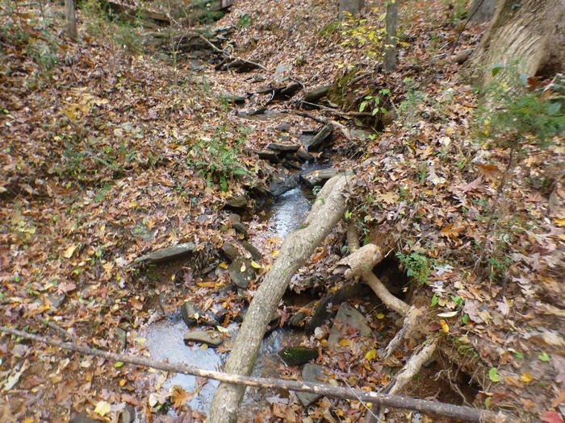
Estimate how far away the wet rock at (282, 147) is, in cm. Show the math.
Opposite edges: (266, 146), (298, 149)
Physical size ≈ 38.6 cm
Size in pixels = √((298 - 266)² + (149 - 146)²) = 32 px
Focal length ≈ 390 px
Depth = focal length · physical size / size in pixels = 390 · 38.6 / 32 = 470.4 cm
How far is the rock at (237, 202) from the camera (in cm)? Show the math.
Opposite edges: (224, 202), (247, 202)
Physical size ≈ 23.5 cm
Size in pixels = 247 - 224 = 23 px
Depth = focal length · physical size / size in pixels = 390 · 23.5 / 23 = 398.5 cm
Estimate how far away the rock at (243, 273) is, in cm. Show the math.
Opposite edges: (241, 258), (241, 288)
Physical size ≈ 21.2 cm
Size in pixels = 288 - 258 = 30 px
Depth = focal length · physical size / size in pixels = 390 · 21.2 / 30 = 275.6 cm
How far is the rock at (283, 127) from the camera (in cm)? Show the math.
Opposite edges: (274, 127), (290, 129)
Physical size ≈ 22.2 cm
Size in pixels = √((290 - 274)² + (129 - 127)²) = 16 px
Depth = focal length · physical size / size in pixels = 390 · 22.2 / 16 = 541.1 cm
